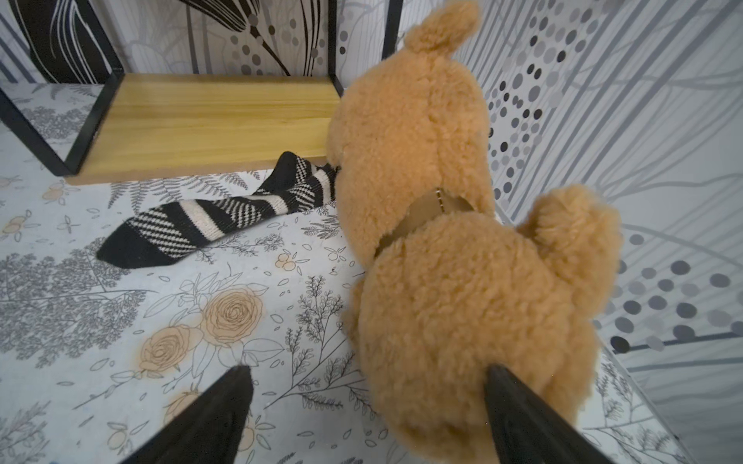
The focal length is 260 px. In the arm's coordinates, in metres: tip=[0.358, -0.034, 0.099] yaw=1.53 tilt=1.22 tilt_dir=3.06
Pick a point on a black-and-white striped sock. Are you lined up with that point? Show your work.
Black-and-white striped sock: pixel (209, 220)
Where the gripper would land if it went straight down: (350, 424)
Gap right in the picture ≈ -0.119 m
Gap up in the picture ≈ 0.114 m
Picture right, in the arm's axes = (cos(yaw), sin(yaw)) = (cos(1.53), sin(1.53)) = (0.041, 0.999)
Picture up, in the arm's axes = (-sin(yaw), cos(yaw)) = (-0.999, 0.041)
Move = gap right * picture right + gap up * picture up = -0.119 * (0.041, 0.999) + 0.114 * (-0.999, 0.041) = (-0.119, -0.114) m
New position = tip + move = (0.358, -0.034) + (-0.119, -0.114) = (0.239, -0.148) m
Distance to move = sqrt((-0.119)^2 + (-0.114)^2) = 0.165 m
Lined up (within 0.02 m)? 0.165 >= 0.02, so no
